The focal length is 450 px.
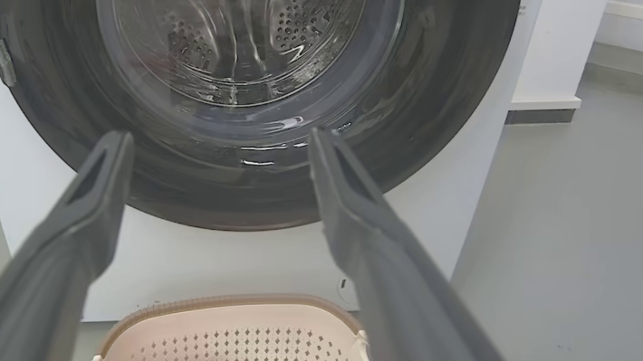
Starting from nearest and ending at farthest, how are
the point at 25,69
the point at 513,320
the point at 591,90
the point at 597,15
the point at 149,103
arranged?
the point at 25,69, the point at 149,103, the point at 513,320, the point at 597,15, the point at 591,90

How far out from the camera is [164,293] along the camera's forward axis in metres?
0.612

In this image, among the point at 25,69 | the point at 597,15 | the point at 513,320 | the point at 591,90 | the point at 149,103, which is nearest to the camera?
the point at 25,69

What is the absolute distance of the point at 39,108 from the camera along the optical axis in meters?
0.388

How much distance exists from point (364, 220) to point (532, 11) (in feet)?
1.612

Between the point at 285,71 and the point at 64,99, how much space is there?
0.242 meters

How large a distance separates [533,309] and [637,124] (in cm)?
87.4

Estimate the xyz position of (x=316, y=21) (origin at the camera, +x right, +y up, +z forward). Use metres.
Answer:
(-0.005, 0.173, 0.475)

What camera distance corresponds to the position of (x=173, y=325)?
533 mm

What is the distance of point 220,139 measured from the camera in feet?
1.602

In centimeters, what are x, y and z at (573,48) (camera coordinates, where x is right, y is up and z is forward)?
(64.4, 34.5, 123.9)

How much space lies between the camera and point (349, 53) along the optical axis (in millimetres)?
501

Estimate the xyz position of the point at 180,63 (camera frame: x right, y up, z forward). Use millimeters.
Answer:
(-156, 129, 466)

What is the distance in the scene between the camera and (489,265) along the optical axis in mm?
880

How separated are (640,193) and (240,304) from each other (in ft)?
3.182

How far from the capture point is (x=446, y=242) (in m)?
0.665

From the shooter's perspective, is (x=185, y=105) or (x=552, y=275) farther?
(x=552, y=275)

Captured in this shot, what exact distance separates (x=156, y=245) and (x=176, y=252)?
0.029 metres

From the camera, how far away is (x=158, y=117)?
457 millimetres

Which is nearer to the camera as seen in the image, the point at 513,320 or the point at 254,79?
the point at 254,79

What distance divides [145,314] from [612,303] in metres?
0.746

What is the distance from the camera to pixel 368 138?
49.6 centimetres

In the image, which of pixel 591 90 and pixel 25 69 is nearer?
pixel 25 69
